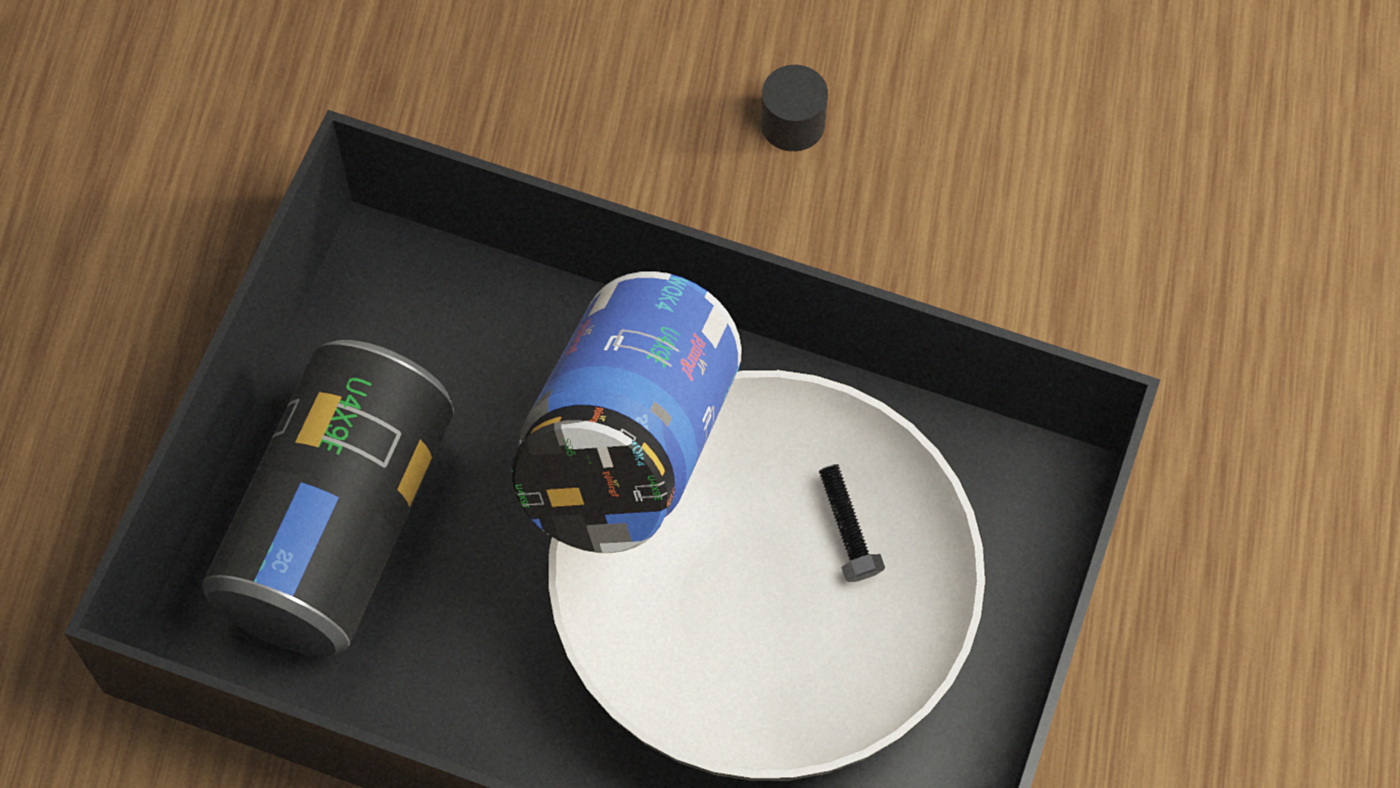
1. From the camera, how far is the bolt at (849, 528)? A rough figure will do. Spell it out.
one hundred seven centimetres
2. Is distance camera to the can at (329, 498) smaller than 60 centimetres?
nope
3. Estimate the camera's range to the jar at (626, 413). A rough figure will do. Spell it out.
ninety-five centimetres
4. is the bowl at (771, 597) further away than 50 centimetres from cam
yep
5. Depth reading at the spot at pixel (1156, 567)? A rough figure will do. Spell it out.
one hundred nine centimetres
